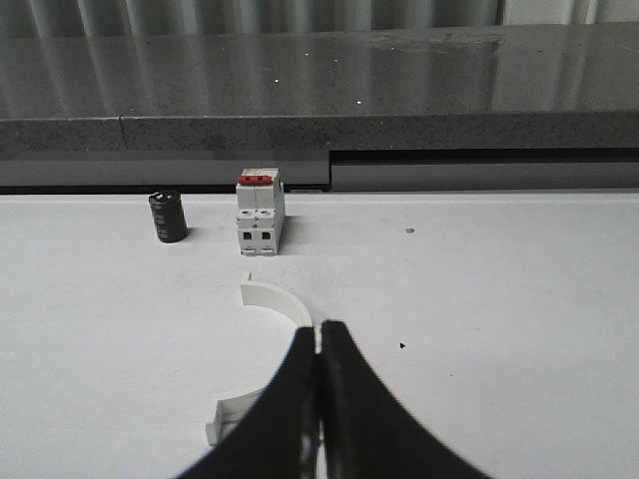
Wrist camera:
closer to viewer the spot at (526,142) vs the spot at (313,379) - The spot at (313,379)
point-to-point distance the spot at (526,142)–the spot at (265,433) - 52 centimeters
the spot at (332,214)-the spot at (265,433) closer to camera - The spot at (265,433)
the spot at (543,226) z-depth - 50 centimeters
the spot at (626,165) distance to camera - 55 centimeters
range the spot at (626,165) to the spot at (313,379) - 58 centimeters
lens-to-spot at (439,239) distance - 49 centimeters
